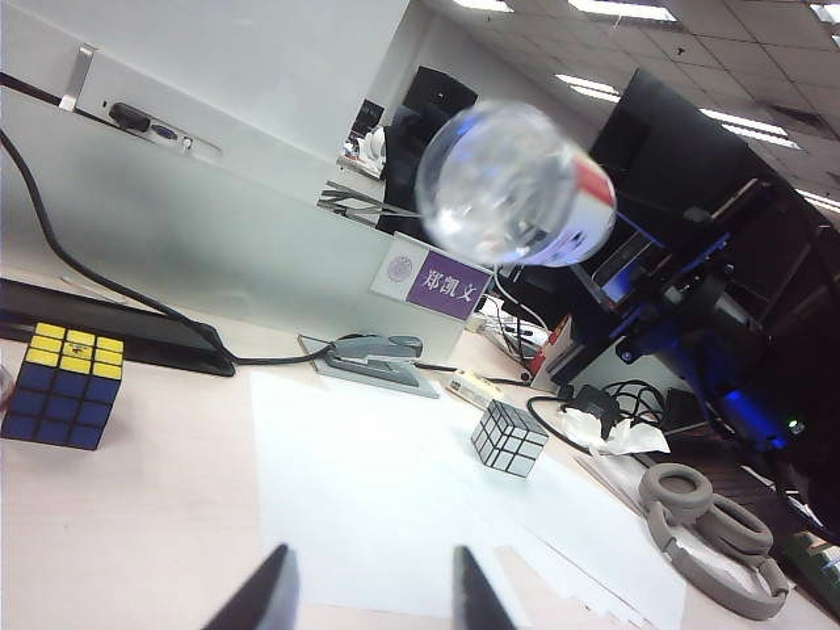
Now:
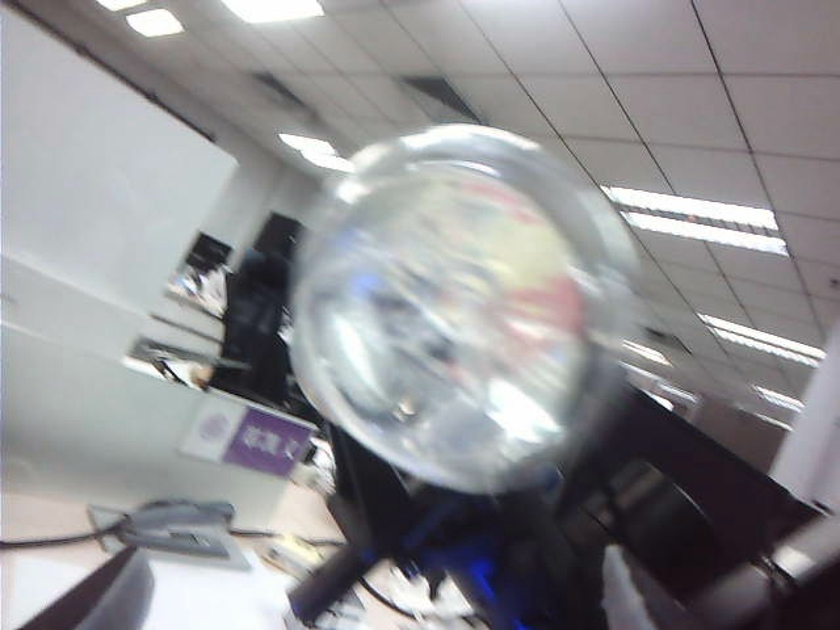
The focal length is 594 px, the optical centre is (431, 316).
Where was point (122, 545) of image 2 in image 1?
[330, 368]
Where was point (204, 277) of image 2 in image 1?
[361, 139]
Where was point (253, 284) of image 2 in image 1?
[411, 139]
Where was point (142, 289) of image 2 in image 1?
[326, 134]
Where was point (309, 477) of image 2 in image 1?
[478, 324]
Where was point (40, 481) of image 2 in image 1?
[258, 310]
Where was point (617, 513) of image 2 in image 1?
moved
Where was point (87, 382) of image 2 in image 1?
[290, 222]
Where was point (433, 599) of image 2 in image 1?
[605, 438]
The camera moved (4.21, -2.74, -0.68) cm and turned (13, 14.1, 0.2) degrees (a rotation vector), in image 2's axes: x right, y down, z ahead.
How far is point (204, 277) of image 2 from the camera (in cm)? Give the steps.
In image 1: (361, 139)
Lens distortion: small
With the camera's turn undone = (361, 139) rotated by (-13, -14.1, -0.2) degrees = (210, 274)
Disparity in x = 210 − 204 = 6 px, too small to triangulate
Estimated depth ≈ 475.9 cm
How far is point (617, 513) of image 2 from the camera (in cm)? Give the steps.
In image 1: it moved, so can't triangulate
Estimated depth ≈ 29.9 cm
